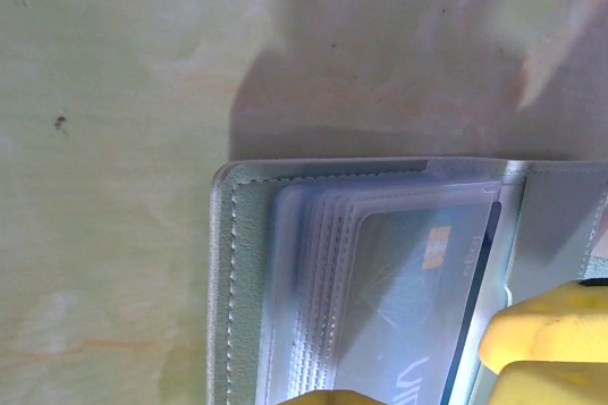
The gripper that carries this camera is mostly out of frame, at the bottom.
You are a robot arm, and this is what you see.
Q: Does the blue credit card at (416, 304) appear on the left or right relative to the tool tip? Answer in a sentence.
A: To bring the tool in line with the blue credit card at (416, 304), nudge it right.
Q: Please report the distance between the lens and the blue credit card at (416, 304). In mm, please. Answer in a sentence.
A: Judging by eye, the blue credit card at (416, 304) is 122 mm from the camera.
